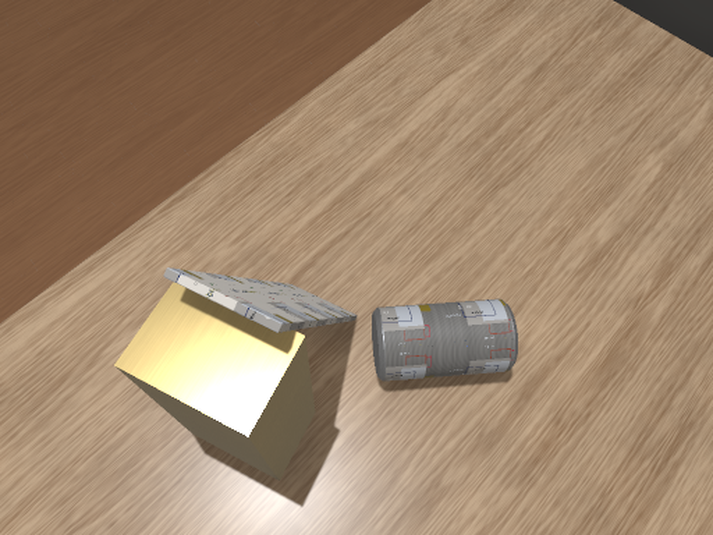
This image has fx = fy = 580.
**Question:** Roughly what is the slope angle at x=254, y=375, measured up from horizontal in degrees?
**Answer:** 0

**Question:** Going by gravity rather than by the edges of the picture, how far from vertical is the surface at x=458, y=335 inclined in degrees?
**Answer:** 76

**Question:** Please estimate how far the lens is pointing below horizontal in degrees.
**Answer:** 63

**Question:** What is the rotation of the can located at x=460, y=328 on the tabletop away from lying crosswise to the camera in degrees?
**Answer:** 5

